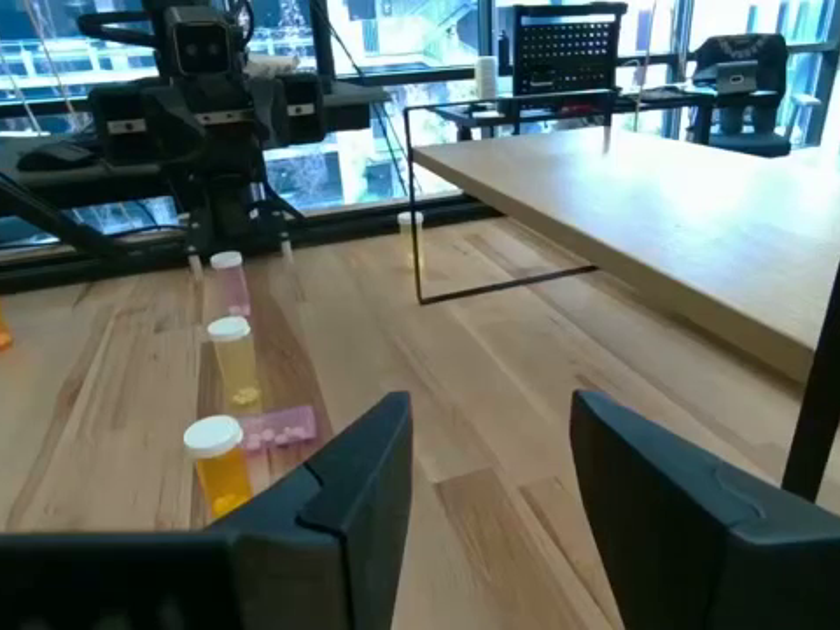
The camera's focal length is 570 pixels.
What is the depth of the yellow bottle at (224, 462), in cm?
26.8
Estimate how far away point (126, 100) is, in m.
0.46
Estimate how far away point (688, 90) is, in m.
2.81
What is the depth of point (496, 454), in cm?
34.6
